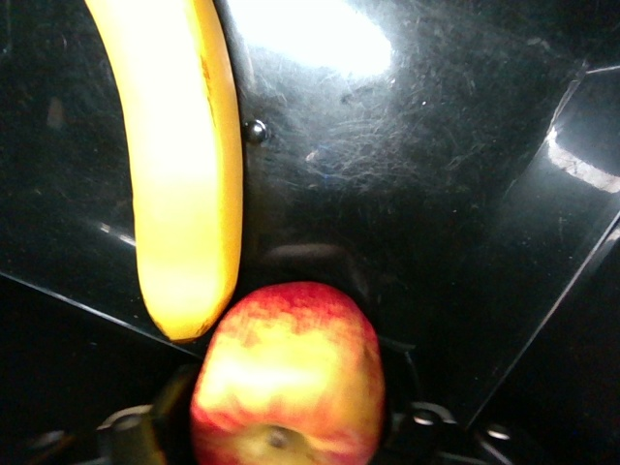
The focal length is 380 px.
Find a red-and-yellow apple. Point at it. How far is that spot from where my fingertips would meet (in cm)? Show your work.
Where the fingertips would meet: at (289, 378), depth ≈ 16.4 cm
Red-and-yellow apple: at (286, 378), depth ≈ 11.1 cm
Forward = object depth - fingertip depth = 11.1 - 16.4 = -5.3 cm
Right of the fingertips ≈ 0.2 cm
Down from the fingertips ≈ -2.0 cm
Straight-line distance = sqrt(forward^2 + right^2 + down^2) = sqrt((-5.3)^2 + 0.2^2 + (-2.0)^2) = 5.7 cm
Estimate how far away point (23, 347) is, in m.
0.15
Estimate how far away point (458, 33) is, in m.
0.14
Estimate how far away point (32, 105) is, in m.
0.15
